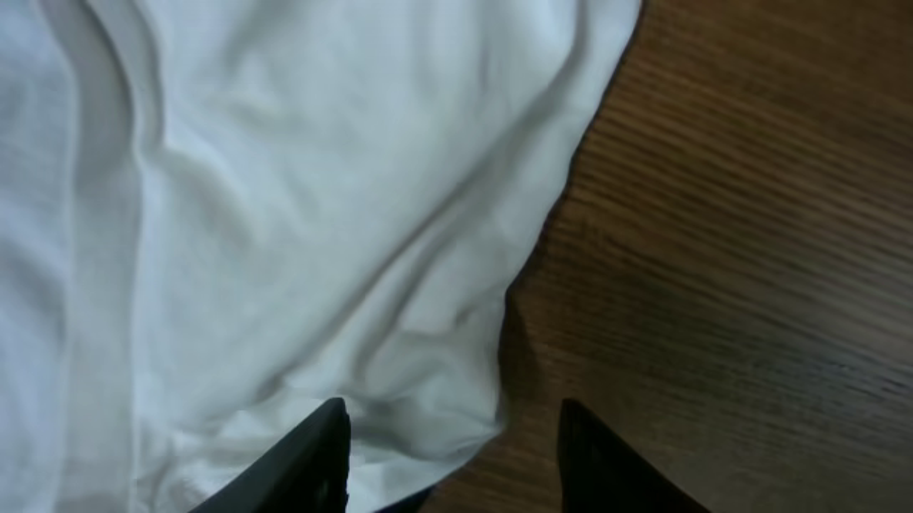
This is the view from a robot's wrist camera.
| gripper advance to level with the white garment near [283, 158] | 0.05 m |
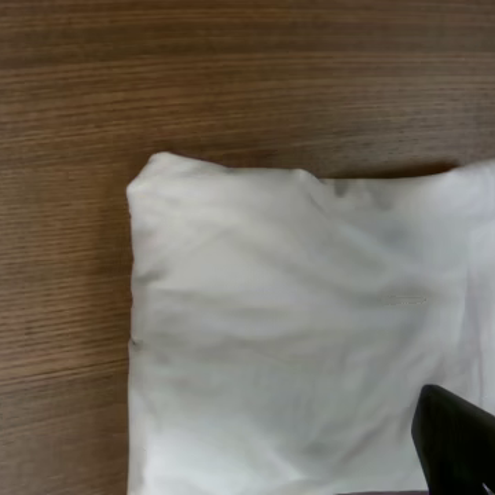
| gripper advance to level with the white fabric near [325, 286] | 0.13 m |
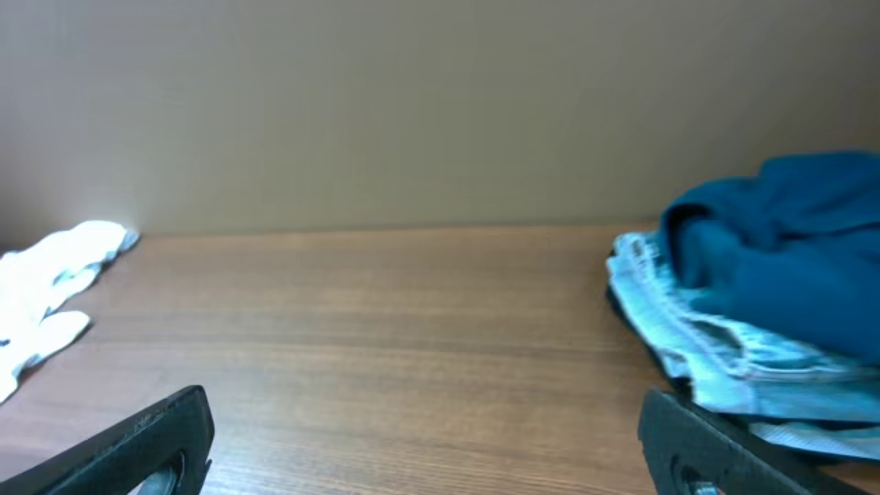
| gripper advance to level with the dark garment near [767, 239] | 0.23 m |
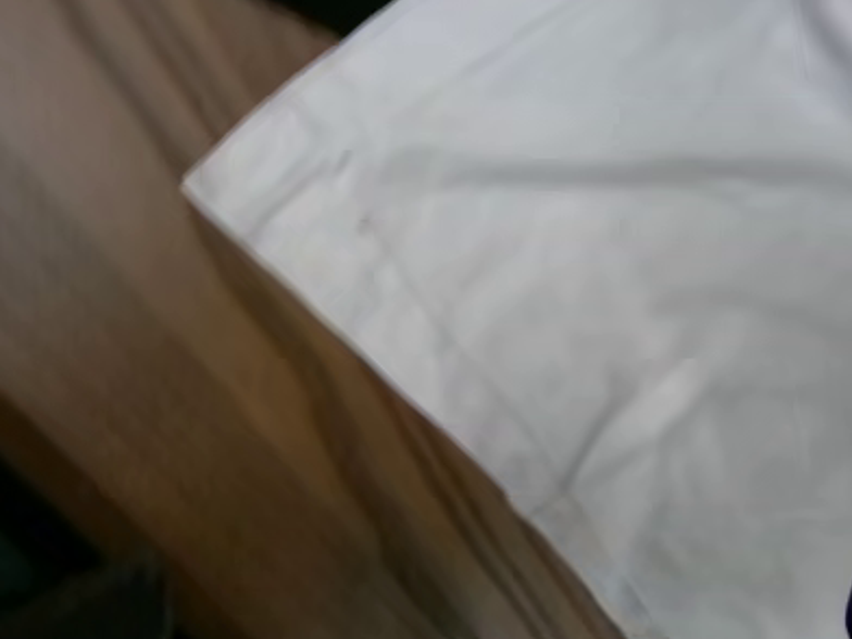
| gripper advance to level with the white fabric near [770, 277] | 0.17 m |
